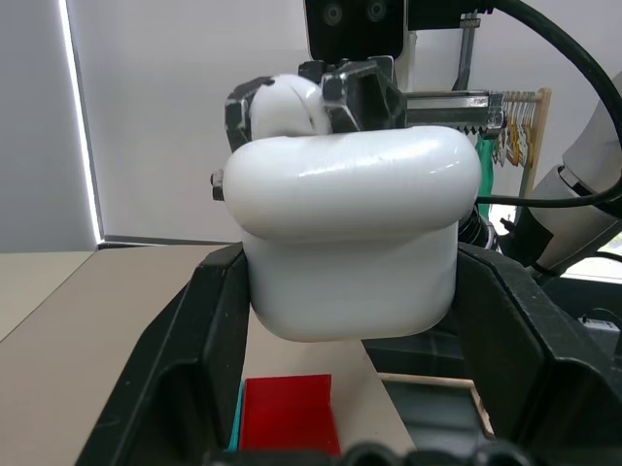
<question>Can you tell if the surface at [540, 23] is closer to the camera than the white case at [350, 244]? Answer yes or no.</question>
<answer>No</answer>
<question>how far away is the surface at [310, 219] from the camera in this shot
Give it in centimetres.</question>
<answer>Around 7.4 cm</answer>
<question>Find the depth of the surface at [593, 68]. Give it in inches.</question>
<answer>Around 6.4 in</answer>
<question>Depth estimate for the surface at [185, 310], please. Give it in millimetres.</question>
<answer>Around 69 mm</answer>
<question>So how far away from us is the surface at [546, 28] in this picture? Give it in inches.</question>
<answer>Around 6.2 in</answer>
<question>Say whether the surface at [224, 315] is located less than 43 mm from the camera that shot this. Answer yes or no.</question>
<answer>No</answer>
